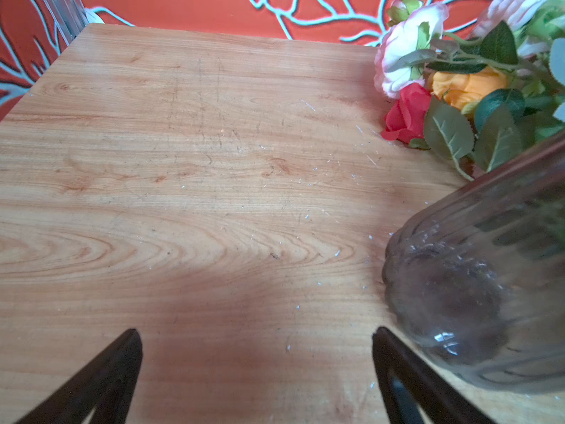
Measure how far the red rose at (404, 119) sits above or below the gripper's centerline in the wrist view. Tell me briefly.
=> 5.1 centimetres up relative to the gripper axis.
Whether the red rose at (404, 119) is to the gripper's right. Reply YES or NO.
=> YES.
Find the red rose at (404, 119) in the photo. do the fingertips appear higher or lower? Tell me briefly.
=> The fingertips are lower in the photo.
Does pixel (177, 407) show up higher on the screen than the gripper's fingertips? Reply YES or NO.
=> NO.
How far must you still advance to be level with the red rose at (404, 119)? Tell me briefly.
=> 18.5 centimetres more.
